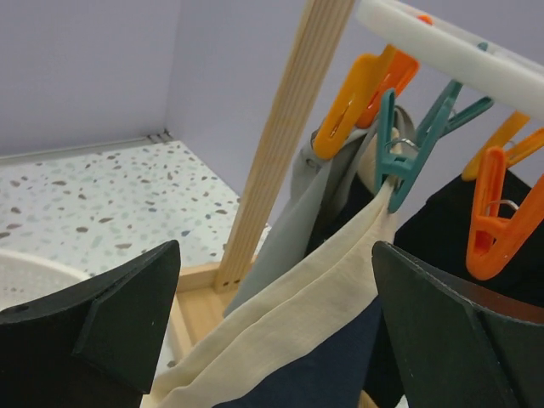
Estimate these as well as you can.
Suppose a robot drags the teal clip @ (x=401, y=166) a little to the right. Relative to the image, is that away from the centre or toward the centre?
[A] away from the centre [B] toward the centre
[A] away from the centre
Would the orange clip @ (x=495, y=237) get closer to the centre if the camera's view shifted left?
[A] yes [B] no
[B] no
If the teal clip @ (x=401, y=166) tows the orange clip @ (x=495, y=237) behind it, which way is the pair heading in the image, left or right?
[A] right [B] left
[B] left
